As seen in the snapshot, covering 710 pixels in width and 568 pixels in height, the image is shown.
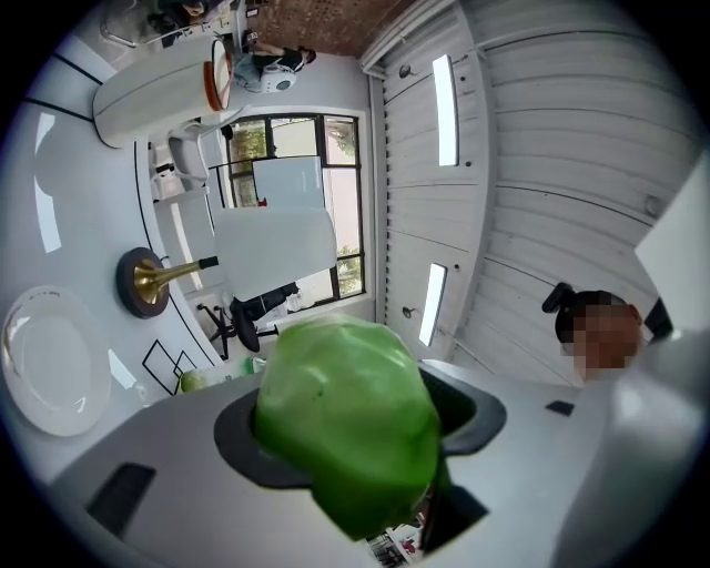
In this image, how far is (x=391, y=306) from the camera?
3609 millimetres

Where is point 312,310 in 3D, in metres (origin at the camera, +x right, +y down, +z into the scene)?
(-0.948, 0.560, 3.376)

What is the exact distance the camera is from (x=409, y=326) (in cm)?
313.4

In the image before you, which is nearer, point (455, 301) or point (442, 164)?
point (442, 164)

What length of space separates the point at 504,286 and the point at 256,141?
382.9 centimetres

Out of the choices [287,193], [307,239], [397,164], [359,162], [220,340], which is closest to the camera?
[307,239]

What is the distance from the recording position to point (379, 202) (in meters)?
2.751

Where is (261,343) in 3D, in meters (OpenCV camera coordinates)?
(-1.653, 1.032, 2.539)

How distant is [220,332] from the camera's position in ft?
4.810

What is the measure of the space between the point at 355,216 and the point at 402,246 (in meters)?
1.096

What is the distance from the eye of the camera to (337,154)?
8.140 feet

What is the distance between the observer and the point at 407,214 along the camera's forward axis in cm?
242.0

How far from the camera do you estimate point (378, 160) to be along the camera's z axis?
7.917ft

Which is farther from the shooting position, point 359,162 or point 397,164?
point 359,162

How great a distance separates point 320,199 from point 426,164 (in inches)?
58.43

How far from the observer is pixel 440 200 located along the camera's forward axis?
180.2 cm

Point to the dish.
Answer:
[49,361]

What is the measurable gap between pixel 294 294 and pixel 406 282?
1933 mm
